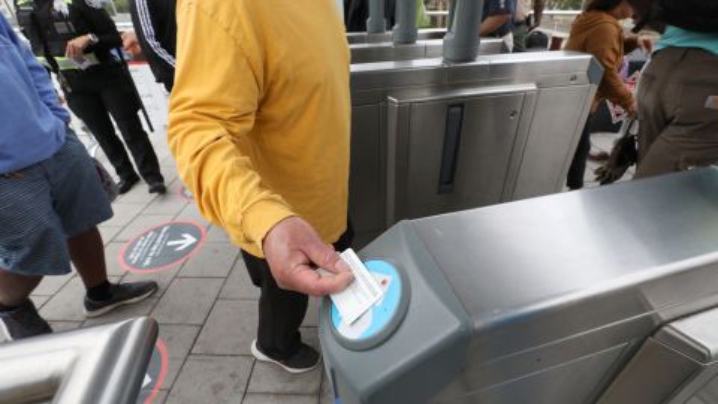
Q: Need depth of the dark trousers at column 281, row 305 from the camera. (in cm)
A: 118.4 centimeters
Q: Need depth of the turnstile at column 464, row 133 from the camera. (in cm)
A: 139.4 centimeters
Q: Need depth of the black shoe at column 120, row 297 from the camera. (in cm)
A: 162.3 centimeters
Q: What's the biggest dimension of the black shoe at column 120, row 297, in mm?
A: 267 millimeters
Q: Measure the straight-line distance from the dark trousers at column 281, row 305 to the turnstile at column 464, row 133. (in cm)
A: 73.1 centimeters
